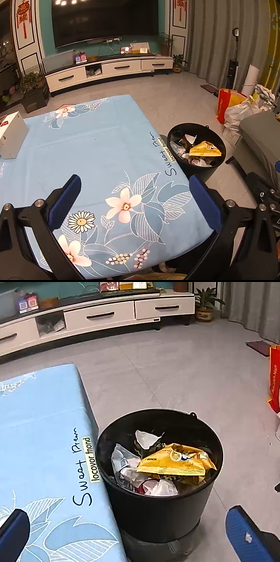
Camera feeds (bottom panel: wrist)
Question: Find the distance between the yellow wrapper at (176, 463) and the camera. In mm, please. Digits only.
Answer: 373

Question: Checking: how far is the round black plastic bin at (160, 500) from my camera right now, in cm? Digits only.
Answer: 32.9

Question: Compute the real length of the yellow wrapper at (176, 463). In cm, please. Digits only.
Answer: 11.7

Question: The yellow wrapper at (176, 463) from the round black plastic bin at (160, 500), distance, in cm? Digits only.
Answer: 7.2

